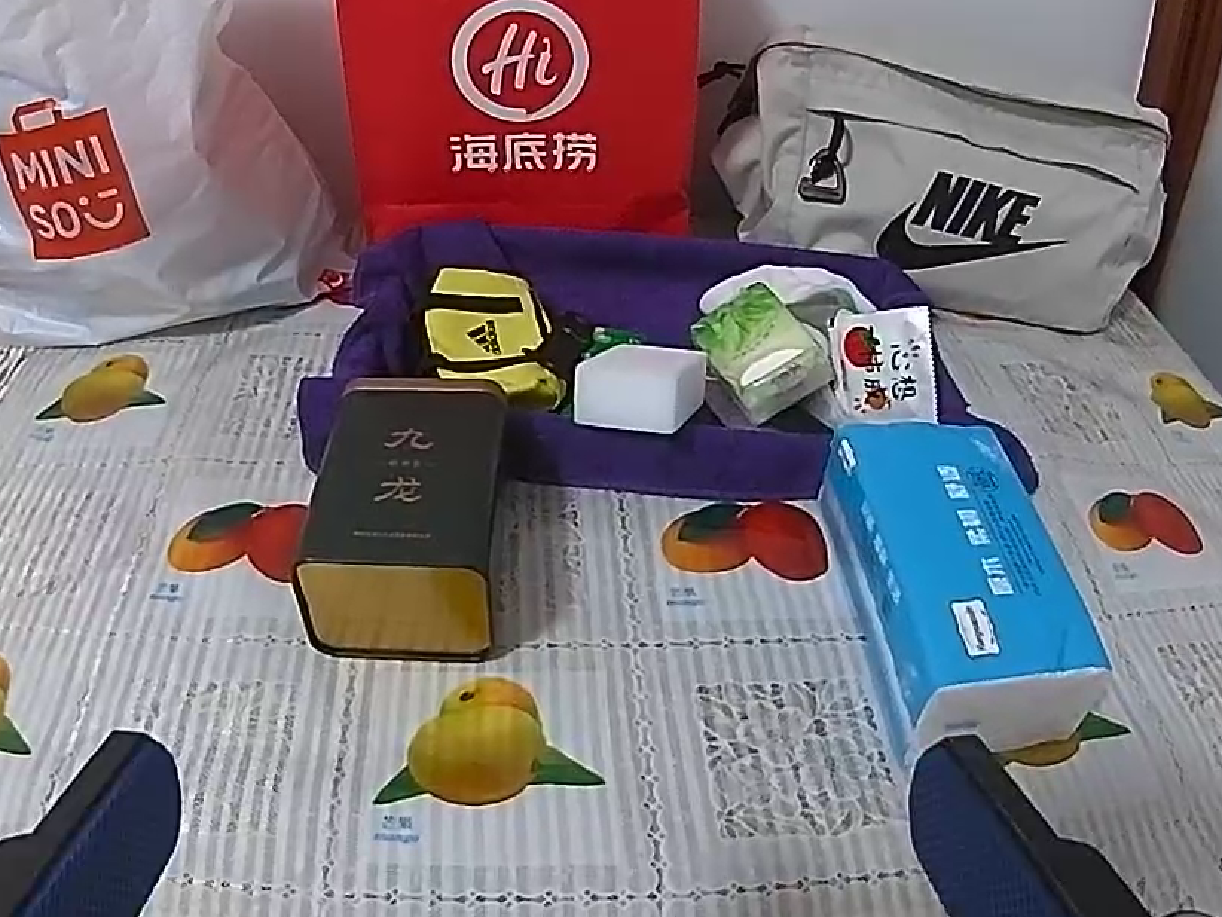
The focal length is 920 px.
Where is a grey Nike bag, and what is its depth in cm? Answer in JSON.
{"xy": [949, 198], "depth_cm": 56.0}
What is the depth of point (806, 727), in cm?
36.4
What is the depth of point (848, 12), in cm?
63.3
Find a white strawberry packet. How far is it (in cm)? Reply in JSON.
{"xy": [882, 369], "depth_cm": 47.8}
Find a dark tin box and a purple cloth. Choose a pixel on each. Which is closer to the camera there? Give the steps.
Dark tin box: at (406, 517), depth ≈ 36.4 cm
Purple cloth: at (681, 465), depth ≈ 45.4 cm
Comparison: 36.4 < 45.4
Closer: dark tin box
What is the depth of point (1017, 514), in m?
0.372
